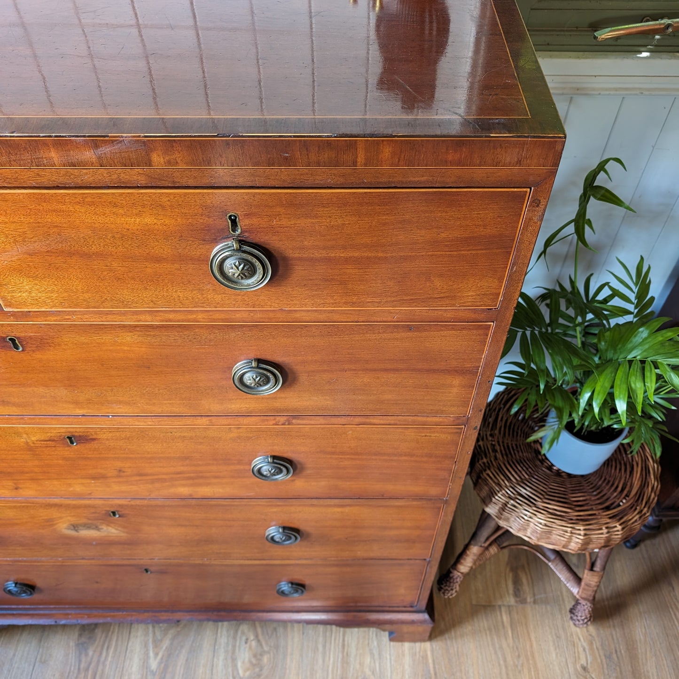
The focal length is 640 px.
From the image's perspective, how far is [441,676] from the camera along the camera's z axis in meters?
1.19

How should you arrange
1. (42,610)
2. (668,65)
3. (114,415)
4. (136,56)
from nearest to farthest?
1. (136,56)
2. (114,415)
3. (668,65)
4. (42,610)

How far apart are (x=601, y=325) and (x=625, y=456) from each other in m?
0.28

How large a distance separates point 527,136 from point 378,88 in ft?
0.48

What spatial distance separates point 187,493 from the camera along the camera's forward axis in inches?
34.9

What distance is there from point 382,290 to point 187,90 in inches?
10.2

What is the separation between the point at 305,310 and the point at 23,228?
274mm

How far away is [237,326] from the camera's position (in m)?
0.67

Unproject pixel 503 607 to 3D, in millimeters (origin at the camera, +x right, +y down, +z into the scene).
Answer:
(329, 539, 1277)

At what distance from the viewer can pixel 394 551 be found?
1007 millimetres

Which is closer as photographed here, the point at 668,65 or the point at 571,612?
the point at 668,65

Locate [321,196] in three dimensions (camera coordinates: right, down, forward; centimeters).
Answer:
(-2, -13, 56)

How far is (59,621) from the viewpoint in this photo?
1.17 metres

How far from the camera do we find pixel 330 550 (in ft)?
3.30

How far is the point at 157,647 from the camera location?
1.22 metres

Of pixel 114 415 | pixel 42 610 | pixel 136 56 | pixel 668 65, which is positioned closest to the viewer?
pixel 136 56

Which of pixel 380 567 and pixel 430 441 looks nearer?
pixel 430 441

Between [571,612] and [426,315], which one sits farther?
[571,612]

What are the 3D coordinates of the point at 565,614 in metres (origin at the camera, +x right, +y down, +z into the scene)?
(0.45, 0.55, 1.27)

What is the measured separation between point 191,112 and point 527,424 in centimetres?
85

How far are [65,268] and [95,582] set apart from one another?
691 millimetres

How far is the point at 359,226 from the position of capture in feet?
1.92

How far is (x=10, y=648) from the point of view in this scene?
1.21 meters
